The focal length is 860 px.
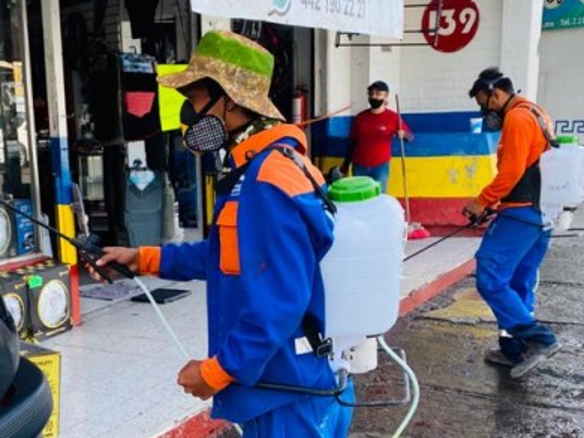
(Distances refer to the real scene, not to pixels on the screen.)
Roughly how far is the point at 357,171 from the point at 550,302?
3.08 metres

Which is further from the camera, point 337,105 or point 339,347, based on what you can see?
point 337,105

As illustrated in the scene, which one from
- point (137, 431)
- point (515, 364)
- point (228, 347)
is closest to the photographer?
point (228, 347)

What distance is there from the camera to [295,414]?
2597 mm

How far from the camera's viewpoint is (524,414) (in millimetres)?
5306

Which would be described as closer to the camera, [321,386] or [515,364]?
[321,386]

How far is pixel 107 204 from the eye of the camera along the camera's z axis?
27.2 ft

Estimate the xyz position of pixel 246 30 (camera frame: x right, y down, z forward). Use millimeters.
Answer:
(-505, -2000, 9415)

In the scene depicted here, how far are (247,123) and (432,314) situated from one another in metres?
5.26

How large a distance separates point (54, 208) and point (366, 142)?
4615 mm

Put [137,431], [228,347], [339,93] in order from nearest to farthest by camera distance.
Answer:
[228,347] < [137,431] < [339,93]

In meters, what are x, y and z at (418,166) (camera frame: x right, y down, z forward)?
(1.56, -0.64, 11.19)

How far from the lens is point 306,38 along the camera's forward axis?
414 inches

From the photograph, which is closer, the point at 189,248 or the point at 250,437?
the point at 250,437

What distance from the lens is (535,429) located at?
5.05m

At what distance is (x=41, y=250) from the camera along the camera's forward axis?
21.2 feet

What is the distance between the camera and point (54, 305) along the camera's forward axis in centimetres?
613

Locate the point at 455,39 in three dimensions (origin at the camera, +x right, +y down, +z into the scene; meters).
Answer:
(2.00, -2.21, 11.34)

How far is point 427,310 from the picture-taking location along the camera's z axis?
26.2ft

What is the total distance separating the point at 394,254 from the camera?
278 centimetres

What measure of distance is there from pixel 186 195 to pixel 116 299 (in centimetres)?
225

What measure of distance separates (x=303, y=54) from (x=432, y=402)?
19.6 feet

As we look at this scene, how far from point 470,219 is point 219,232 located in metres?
3.87
